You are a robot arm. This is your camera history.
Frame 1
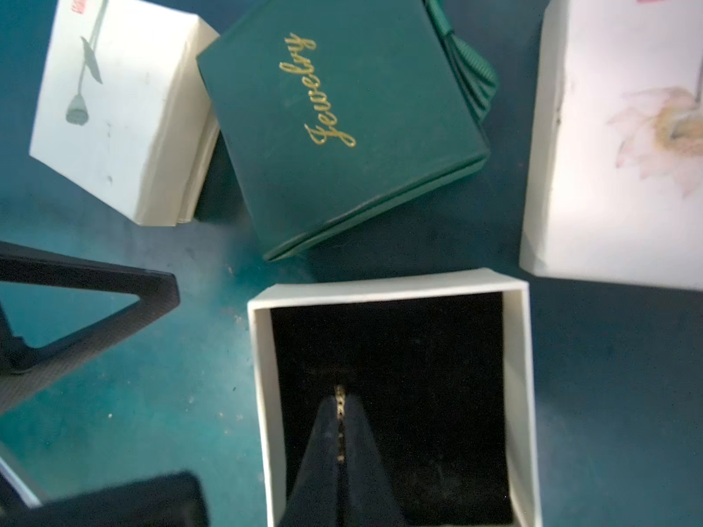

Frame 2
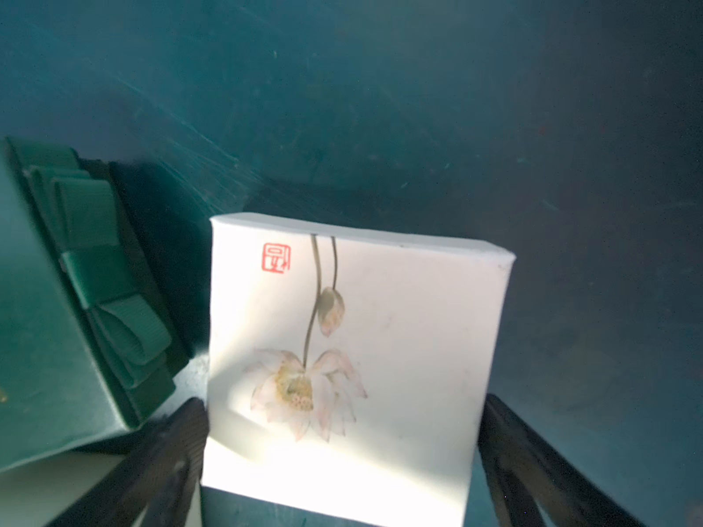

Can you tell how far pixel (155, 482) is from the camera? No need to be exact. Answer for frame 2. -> About 67 millimetres.
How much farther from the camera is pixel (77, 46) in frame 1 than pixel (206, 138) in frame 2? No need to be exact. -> 27 millimetres.
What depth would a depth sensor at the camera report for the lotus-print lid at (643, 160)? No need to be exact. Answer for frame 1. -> About 89 millimetres.
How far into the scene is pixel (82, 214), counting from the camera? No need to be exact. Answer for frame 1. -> About 187 millimetres.
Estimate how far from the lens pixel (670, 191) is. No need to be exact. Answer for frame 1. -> About 88 millimetres.
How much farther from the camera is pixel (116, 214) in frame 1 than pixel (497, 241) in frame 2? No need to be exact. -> 73 millimetres.
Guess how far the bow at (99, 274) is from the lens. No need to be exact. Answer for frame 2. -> About 81 millimetres.
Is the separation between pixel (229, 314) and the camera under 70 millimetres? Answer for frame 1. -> No.
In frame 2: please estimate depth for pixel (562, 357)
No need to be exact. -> About 111 millimetres.
